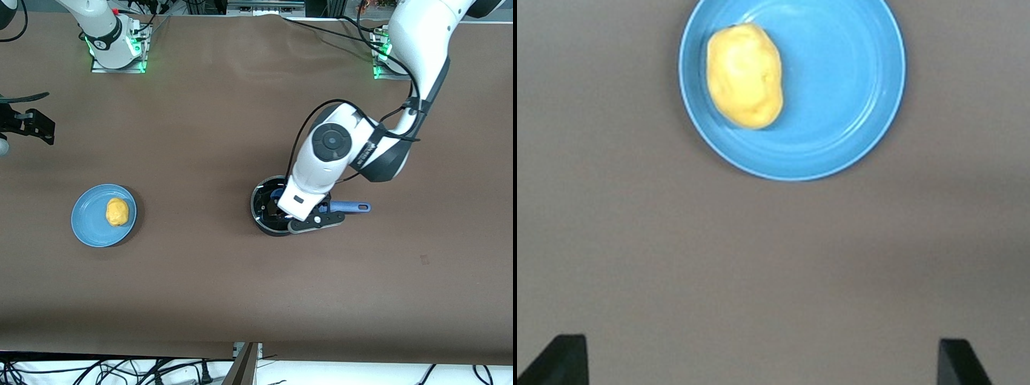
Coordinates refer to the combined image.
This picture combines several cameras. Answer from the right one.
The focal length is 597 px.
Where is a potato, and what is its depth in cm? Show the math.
Position in the image: (744, 74)
Opposite edges: (741, 24), (747, 128)
Apparent size = √((747 − 741)² + (128 − 24)²) = 104 px
True size ≈ 8.9 cm
Distance = focal length × true size / apparent size = 597 × 8.9 / 104 = 51.1 cm
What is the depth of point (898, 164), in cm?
56.8
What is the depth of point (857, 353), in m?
0.598
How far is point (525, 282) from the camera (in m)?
0.571
